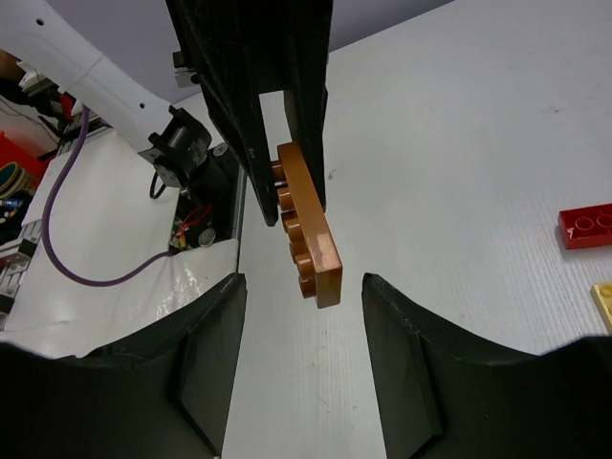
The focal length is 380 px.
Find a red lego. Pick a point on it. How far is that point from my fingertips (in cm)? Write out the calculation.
Where the fingertips would meet: at (302, 280), depth ≈ 14.9 cm
Red lego: at (585, 227), depth ≈ 33.6 cm
Ahead = object depth - fingertip depth = 33.6 - 14.9 = 18.7 cm
Right of the fingertips ≈ 25.5 cm
Down from the fingertips ≈ -2.2 cm
Straight-line distance = sqrt(ahead^2 + right^2 + down^2) = sqrt(18.7^2 + 25.5^2 + (-2.2)^2) = 31.7 cm
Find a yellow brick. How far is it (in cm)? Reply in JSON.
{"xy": [602, 291], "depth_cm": 30.8}
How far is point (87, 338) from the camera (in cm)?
56.4
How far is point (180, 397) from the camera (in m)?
0.076
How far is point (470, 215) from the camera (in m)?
0.403
